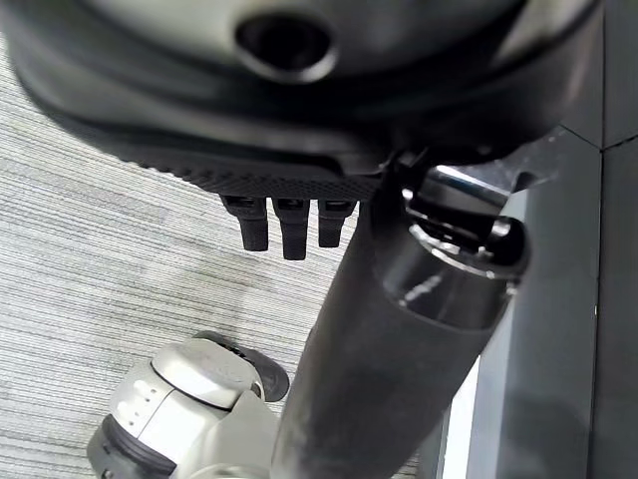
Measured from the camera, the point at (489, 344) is 517 mm away.
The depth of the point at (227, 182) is 77 mm.
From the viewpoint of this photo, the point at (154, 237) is 513 mm away.
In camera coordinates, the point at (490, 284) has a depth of 65 mm.
